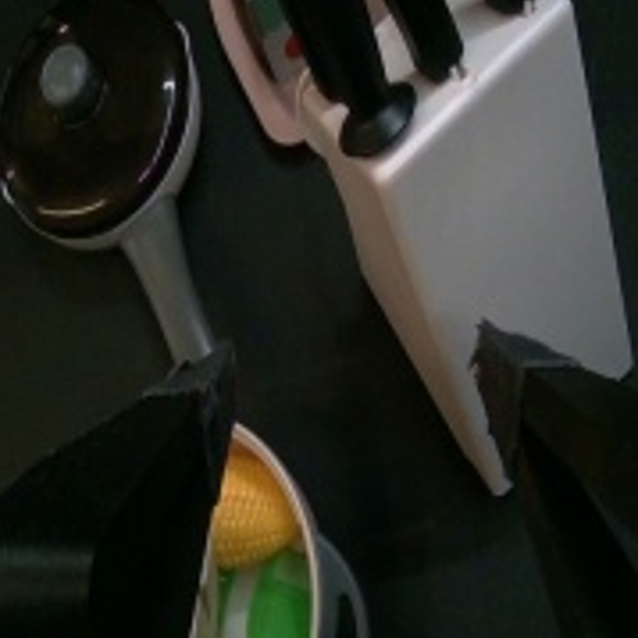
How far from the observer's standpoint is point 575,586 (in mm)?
106

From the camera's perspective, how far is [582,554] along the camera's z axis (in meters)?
0.109

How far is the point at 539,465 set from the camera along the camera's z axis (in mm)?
120

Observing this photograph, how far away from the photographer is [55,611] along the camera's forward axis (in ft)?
0.234
